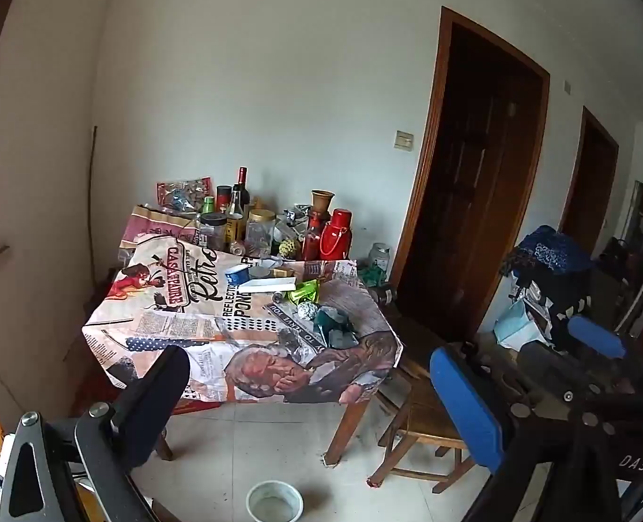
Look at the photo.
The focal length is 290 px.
Looking at this photo, what's the depth of the point at (455, 341) (inches)? Roughly 76.1 inches.
is the point at (252, 395) further away than 52 inches from cam
Write 1 for yes and 0 for no. 0
Need depth of the point at (445, 69) from the camera. Use inches. It's 41.7 inches away.
What's the camera depth reading for the point at (481, 199) (inches)? It's roughly 70.6 inches from the lens.
How far do you reckon the point at (481, 199) is from the point at (94, 169) (inches)? About 90.7 inches apart.
Can you tell how far the point at (211, 409) is from the camera (inches)? 44.7 inches from the camera.
distance camera the point at (94, 169)
Use inches. Roughly 38.1 inches.
